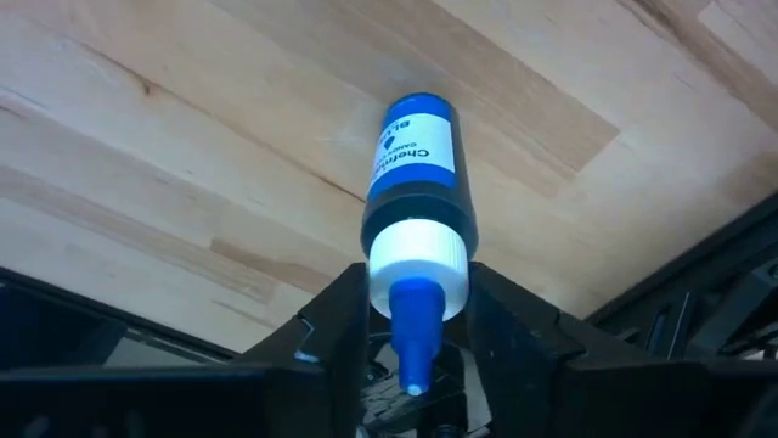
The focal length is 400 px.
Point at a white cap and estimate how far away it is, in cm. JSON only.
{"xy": [417, 250], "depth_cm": 9.7}
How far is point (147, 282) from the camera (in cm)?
25.9
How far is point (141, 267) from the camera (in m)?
0.250
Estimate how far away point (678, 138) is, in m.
0.168
